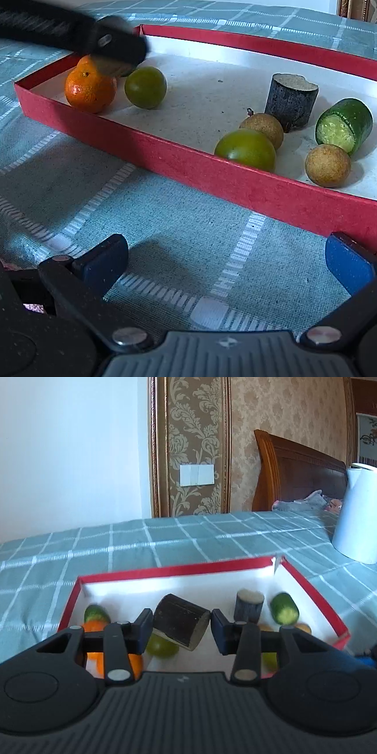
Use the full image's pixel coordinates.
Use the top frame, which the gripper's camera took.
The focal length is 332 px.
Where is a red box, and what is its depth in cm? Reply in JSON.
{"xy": [186, 155], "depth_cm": 16.8}
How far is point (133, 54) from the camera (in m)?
0.135
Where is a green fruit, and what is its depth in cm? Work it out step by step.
Position in the image: (145, 87)
Endpoints: (140, 108), (150, 66)
Size in the image = √((150 - 140)² + (108 - 66)²) = 43 px
Physical size ≈ 3.4 cm
Distance from the camera = focal length × physical size / size in the image = 332 × 3.4 / 43 = 26.3 cm
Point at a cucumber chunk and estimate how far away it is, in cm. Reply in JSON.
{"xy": [344, 124], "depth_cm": 19.7}
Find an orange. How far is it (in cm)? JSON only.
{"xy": [90, 91], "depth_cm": 23.9}
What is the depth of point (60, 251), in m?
0.152
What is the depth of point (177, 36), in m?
0.356
